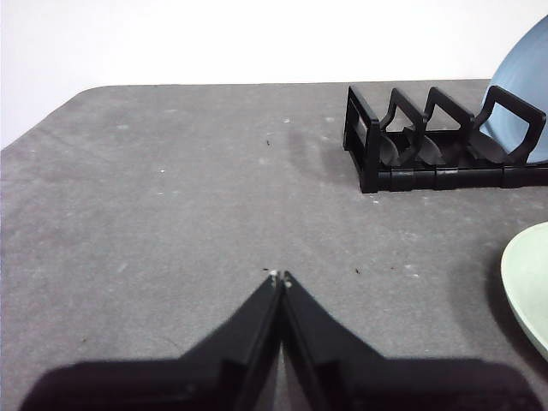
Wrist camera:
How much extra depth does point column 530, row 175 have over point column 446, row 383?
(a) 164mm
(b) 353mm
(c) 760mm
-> b
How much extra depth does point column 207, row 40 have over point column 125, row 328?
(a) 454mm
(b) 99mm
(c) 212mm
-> a
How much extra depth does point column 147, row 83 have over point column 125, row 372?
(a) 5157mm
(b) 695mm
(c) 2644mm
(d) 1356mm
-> b
